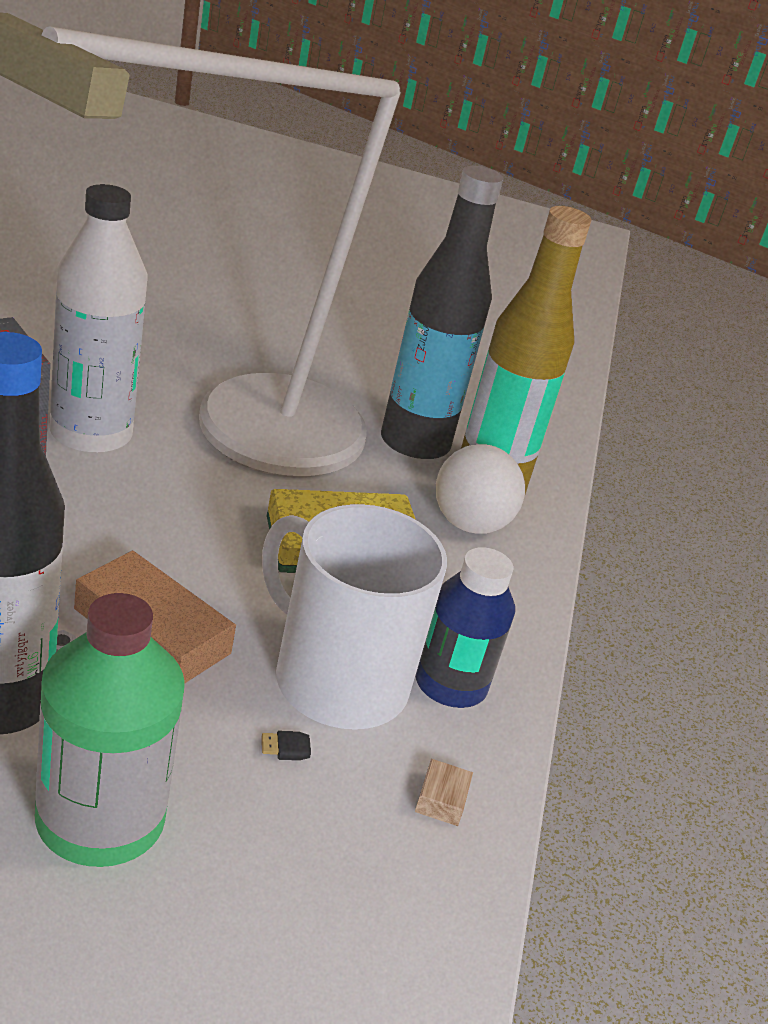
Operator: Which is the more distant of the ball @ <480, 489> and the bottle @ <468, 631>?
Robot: The ball, I'd say.
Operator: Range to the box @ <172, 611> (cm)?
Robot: The box @ <172, 611> sits about 77.1 cm away.
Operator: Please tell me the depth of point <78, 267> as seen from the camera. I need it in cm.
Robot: I'd estimate 85.5 cm.
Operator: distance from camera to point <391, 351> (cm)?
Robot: It's about 115.2 cm away.
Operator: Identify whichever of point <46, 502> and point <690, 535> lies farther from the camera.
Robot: Point <690, 535>, by depth.
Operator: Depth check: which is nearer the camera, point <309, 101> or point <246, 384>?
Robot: Point <246, 384> sits closer.
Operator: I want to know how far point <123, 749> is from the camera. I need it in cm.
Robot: That's 59.5 cm.
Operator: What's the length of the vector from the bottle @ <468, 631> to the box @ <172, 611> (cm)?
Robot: The distance is about 18.2 cm.
